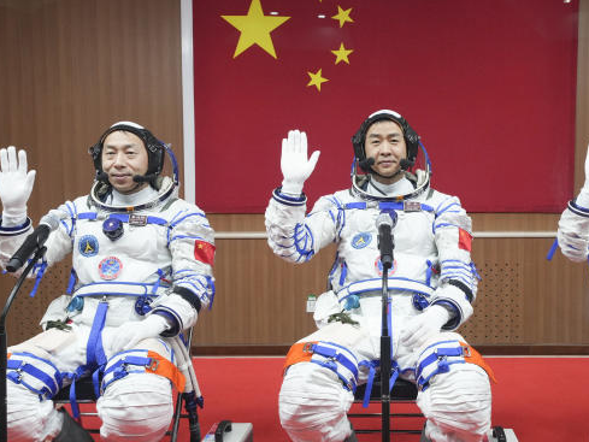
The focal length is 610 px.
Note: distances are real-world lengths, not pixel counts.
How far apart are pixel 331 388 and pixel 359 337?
0.25m

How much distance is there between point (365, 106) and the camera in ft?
15.7

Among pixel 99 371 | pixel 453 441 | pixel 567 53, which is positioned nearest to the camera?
pixel 453 441

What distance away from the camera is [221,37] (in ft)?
16.1

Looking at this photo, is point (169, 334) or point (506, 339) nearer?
point (169, 334)

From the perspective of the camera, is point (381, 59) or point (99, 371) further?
point (381, 59)

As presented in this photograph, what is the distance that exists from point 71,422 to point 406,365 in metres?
1.31

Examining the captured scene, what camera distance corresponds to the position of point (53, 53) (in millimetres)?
5125

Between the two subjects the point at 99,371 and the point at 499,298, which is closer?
the point at 99,371

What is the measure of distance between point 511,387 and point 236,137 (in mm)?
2776

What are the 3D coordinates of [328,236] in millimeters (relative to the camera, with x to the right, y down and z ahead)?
(152, 67, 2608)

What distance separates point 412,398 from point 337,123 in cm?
293

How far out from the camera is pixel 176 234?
2.62 metres

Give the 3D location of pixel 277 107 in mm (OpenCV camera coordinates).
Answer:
(-113, -891, 4876)

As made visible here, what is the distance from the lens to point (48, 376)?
7.67ft

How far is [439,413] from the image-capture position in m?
2.04

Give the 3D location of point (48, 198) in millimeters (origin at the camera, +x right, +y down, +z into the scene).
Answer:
(-1925, -183, 5211)

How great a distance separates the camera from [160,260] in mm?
2678

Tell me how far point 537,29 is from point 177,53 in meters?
2.83

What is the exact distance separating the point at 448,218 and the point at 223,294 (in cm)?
289

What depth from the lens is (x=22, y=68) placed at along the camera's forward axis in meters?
5.18

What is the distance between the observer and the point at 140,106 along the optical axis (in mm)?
5062

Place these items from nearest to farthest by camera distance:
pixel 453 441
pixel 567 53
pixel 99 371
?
pixel 453 441, pixel 99 371, pixel 567 53
